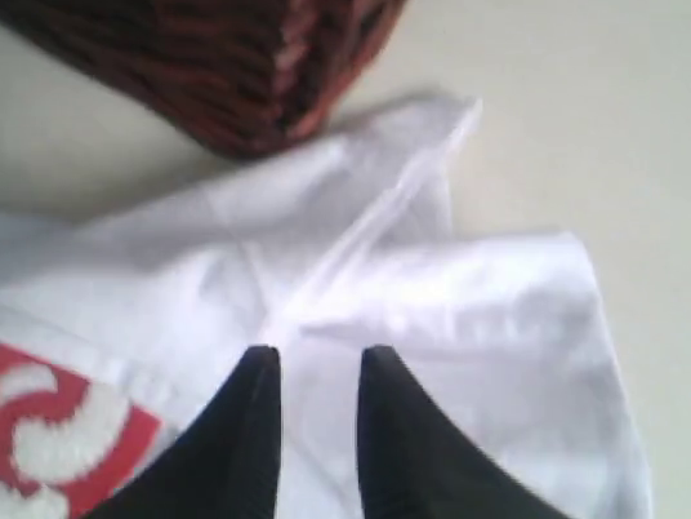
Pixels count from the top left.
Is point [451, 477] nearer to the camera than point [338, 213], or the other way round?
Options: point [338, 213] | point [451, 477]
point [451, 477]
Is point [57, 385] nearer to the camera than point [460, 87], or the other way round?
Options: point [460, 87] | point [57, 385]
point [57, 385]
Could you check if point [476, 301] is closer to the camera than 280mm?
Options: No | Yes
Yes
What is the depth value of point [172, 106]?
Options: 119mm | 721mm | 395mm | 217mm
217mm
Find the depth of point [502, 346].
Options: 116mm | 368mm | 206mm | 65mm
206mm
